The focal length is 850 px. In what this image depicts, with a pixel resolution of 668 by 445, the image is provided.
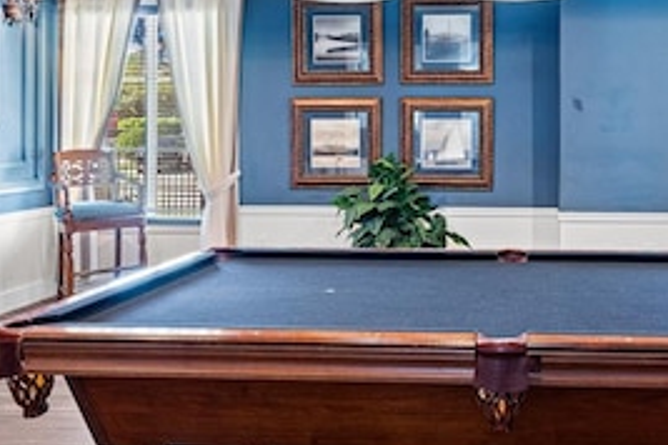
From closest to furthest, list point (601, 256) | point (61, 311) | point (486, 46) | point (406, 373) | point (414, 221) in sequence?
point (406, 373)
point (61, 311)
point (601, 256)
point (414, 221)
point (486, 46)

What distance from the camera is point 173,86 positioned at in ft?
20.7

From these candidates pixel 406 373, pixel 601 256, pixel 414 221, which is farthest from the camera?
pixel 414 221

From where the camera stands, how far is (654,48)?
5.21m

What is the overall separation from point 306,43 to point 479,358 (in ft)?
14.6

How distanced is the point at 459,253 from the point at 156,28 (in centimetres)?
402

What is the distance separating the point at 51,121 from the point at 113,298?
14.0 ft

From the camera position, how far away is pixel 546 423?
2025mm

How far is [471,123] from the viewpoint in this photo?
19.1ft

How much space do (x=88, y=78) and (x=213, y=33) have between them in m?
0.96

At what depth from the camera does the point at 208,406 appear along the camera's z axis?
7.22 feet

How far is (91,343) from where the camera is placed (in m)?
2.11

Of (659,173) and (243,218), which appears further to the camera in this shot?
(243,218)

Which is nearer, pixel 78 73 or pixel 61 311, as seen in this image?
pixel 61 311

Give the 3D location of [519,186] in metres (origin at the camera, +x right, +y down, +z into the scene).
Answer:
(1.28, -0.25, 5.79)

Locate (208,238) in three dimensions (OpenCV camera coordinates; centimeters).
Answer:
(-84, 9, 621)

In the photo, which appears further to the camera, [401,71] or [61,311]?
[401,71]

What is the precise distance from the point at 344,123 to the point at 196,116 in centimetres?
103

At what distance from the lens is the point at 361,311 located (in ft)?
7.73

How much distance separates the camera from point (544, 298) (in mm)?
2450

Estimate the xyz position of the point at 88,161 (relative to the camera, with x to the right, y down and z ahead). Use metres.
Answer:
(-1.64, -0.44, 6.21)

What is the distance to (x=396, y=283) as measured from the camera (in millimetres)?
2741

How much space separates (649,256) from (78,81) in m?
4.62
